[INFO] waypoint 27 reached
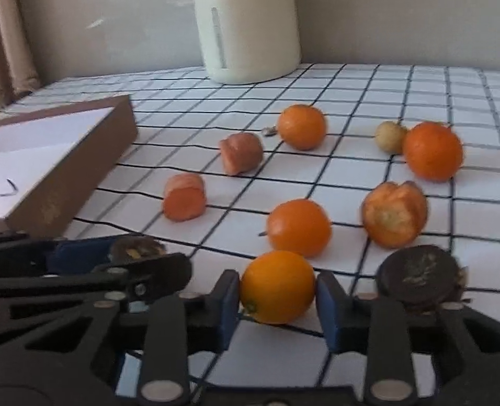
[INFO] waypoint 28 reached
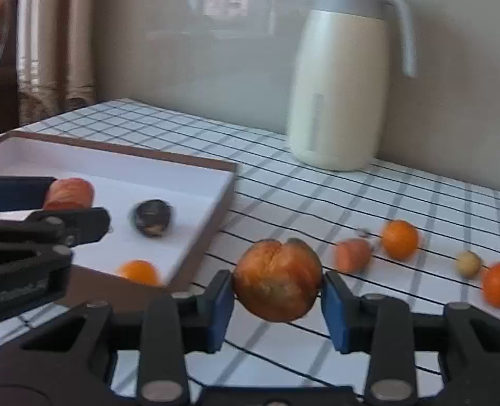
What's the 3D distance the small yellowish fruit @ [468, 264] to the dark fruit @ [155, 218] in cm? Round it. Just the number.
30
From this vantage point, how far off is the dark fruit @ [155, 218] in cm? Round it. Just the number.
35
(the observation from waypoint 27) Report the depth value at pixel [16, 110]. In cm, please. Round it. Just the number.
63
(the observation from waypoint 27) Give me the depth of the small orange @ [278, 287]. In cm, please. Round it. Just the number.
13
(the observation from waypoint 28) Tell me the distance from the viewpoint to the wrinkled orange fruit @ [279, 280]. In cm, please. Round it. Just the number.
14
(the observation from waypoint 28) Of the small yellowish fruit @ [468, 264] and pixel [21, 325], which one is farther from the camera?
small yellowish fruit @ [468, 264]
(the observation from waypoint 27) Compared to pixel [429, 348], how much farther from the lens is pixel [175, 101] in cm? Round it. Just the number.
40
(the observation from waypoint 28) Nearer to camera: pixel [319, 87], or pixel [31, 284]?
pixel [31, 284]
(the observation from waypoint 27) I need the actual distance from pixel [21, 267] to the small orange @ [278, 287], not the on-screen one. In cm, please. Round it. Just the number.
13
